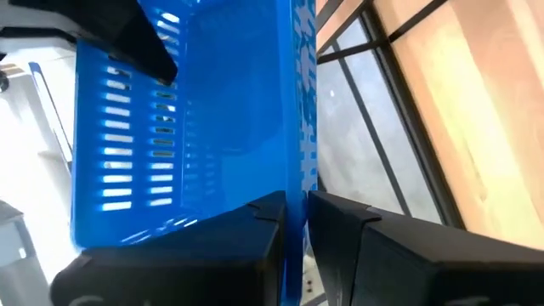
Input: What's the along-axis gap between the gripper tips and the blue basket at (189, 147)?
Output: 8.4 centimeters
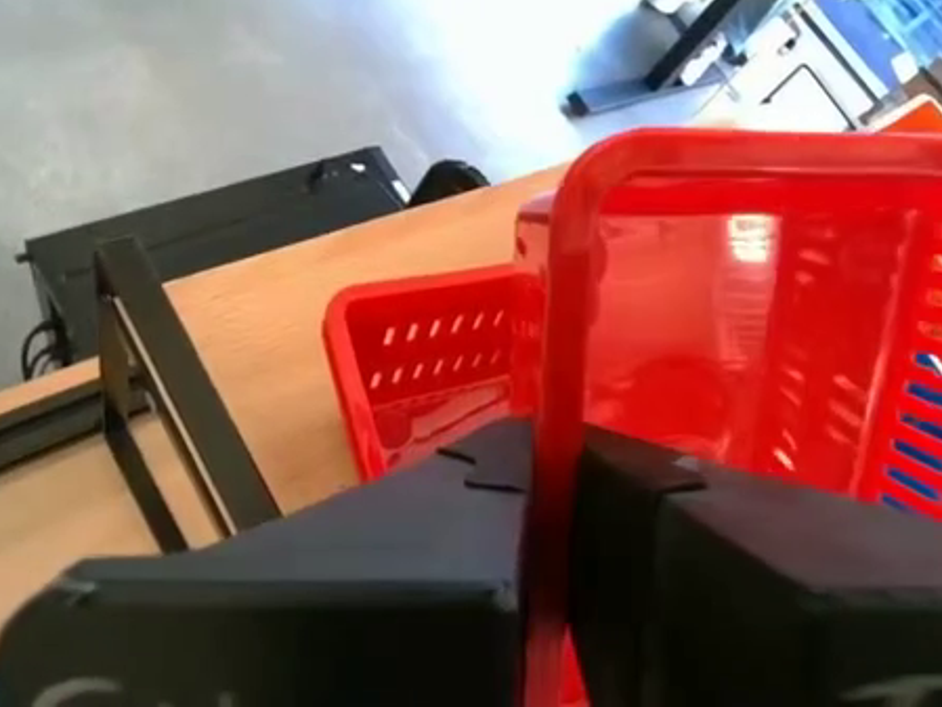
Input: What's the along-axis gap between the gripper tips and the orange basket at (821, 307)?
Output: 7.2 centimeters
